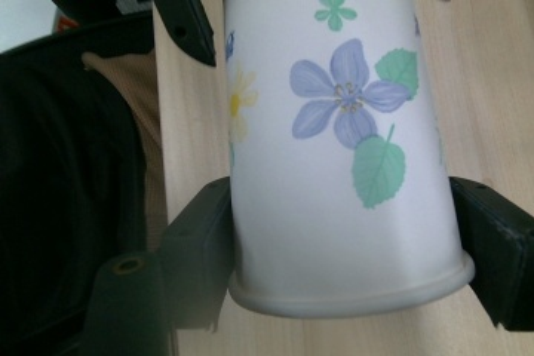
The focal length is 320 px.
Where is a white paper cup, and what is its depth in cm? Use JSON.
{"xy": [350, 251], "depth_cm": 5.3}
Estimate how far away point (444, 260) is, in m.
0.060
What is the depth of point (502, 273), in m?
0.065
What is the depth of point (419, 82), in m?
0.064
